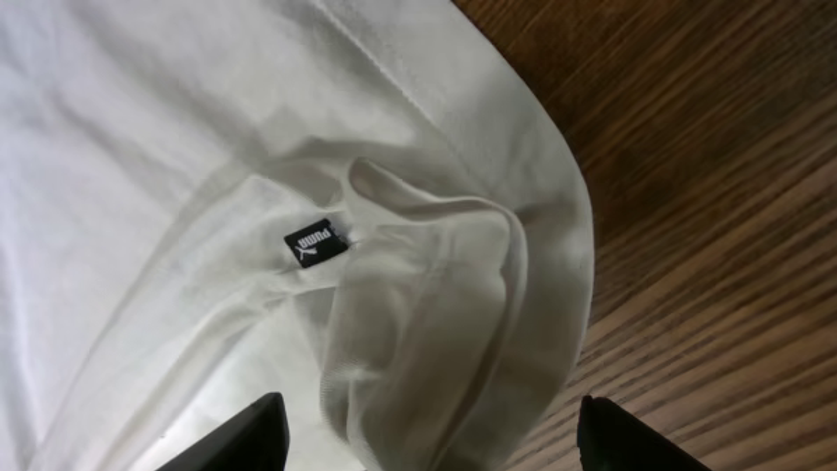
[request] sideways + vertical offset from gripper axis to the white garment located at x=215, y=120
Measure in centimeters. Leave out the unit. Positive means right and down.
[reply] (-7.9, -4.7)
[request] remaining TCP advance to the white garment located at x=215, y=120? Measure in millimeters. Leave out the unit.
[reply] 88
